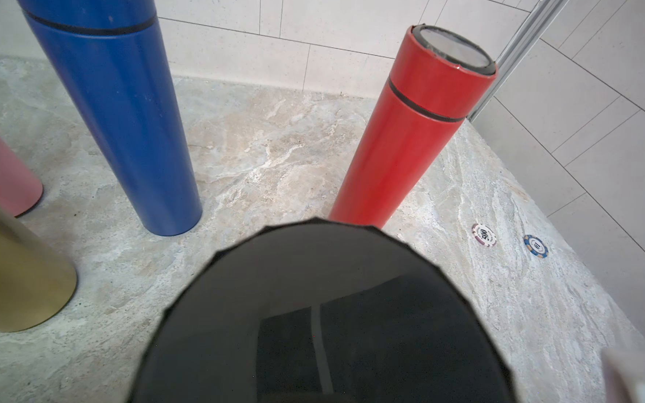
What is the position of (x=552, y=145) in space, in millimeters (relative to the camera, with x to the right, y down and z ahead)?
(462, -104, 507)

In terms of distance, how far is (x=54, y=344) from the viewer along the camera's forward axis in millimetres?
192

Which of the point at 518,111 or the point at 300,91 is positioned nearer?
the point at 300,91

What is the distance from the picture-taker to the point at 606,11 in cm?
44.2

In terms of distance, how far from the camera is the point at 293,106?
475mm

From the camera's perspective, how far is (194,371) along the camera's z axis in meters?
0.043

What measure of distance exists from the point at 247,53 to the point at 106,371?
1.588 ft

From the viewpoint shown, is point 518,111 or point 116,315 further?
point 518,111

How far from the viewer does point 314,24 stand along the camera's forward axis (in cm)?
46.4

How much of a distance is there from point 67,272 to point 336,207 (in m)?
0.257

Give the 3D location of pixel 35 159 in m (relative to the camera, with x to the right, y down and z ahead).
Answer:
(-0.342, -0.048, 0.287)

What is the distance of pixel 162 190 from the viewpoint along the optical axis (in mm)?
220

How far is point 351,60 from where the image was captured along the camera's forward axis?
52.6 cm

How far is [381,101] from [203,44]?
0.410 metres

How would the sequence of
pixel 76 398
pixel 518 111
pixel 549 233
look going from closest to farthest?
pixel 76 398, pixel 549 233, pixel 518 111

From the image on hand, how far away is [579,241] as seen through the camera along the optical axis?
46.2cm

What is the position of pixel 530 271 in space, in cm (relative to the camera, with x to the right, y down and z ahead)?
(31.4, 10.0, 37.0)

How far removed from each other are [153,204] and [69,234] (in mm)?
108

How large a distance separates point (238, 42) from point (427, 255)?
469 millimetres

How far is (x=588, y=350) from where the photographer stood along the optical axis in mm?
313

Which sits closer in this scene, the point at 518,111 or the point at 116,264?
the point at 116,264

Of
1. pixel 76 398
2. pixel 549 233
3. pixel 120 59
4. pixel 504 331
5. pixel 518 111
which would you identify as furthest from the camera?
pixel 518 111

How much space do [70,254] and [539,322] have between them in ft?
1.817
